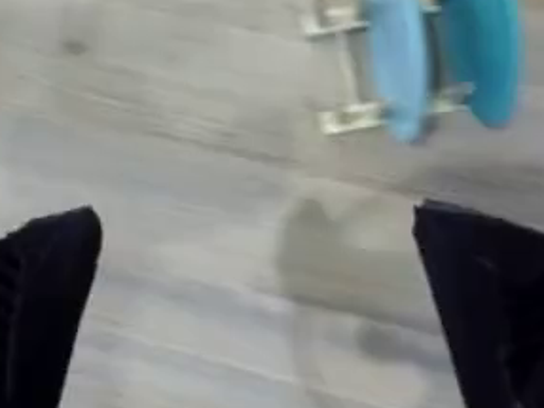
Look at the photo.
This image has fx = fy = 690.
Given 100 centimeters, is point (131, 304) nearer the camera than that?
yes
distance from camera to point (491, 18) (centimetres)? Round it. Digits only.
38
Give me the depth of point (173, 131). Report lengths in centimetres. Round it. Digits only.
50
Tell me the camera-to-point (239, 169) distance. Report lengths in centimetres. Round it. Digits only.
49
